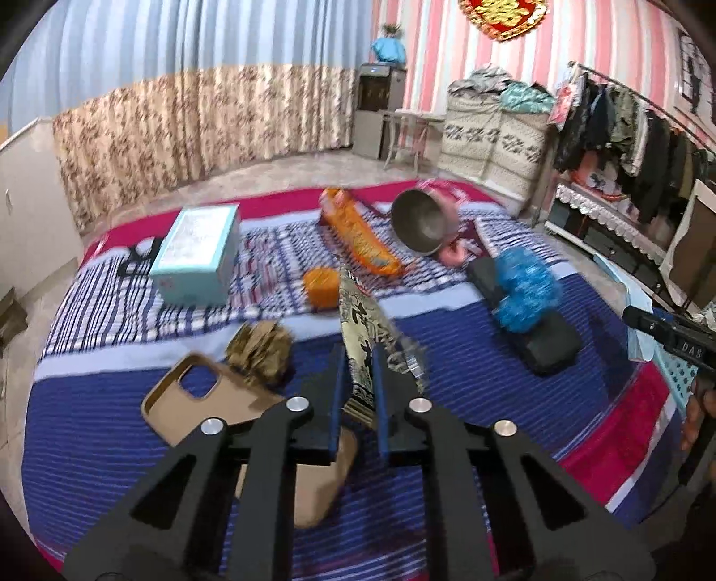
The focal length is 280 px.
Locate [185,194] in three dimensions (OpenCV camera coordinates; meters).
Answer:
(-1.290, -0.676, 1.707)

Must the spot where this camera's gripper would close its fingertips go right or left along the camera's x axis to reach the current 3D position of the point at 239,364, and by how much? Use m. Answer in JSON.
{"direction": "left", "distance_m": 0.081}

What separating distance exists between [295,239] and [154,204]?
198.4 cm

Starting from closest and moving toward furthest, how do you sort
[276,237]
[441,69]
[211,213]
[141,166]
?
1. [211,213]
2. [276,237]
3. [141,166]
4. [441,69]

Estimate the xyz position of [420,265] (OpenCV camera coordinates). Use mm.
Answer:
(70, -22, 303)

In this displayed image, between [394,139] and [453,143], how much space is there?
0.774 meters

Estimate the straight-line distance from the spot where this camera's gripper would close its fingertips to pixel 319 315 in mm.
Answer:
116

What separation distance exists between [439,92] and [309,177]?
1509 millimetres

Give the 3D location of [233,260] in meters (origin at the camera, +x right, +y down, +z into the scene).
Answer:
(-0.131, -0.026, 0.270)

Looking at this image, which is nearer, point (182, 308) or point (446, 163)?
point (182, 308)

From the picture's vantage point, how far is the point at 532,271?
222 mm

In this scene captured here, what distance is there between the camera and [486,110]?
4.956ft

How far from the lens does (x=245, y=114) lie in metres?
1.871

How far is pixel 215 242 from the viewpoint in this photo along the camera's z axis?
0.758ft

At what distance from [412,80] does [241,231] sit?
2782 mm

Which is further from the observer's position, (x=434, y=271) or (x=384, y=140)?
(x=384, y=140)

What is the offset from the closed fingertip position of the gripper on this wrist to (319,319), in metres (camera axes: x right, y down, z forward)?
(-0.033, -0.004, 0.107)

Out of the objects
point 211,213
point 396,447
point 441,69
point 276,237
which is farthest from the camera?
point 441,69

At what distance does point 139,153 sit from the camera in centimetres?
136.8

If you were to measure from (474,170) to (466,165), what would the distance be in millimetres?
72

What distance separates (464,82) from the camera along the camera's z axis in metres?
1.487

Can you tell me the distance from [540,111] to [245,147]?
2332 millimetres

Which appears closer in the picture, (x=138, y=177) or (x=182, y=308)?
(x=182, y=308)

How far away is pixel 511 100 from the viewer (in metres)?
1.330

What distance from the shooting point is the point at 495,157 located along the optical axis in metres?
1.656

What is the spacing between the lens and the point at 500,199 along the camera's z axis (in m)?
1.784

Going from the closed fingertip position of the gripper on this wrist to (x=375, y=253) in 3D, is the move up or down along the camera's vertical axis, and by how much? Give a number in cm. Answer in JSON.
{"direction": "up", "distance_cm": 6.8}
